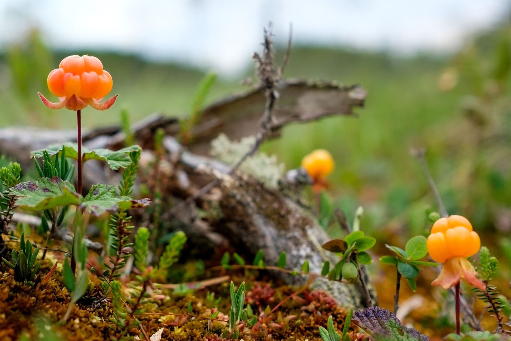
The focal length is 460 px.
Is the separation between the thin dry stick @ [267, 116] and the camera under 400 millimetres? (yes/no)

yes

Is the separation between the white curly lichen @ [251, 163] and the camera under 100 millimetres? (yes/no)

no

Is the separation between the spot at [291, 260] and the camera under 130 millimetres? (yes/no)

no

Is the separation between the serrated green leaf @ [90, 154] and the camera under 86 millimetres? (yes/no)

no

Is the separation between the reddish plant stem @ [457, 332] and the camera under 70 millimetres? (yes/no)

no

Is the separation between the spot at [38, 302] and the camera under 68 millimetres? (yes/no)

no

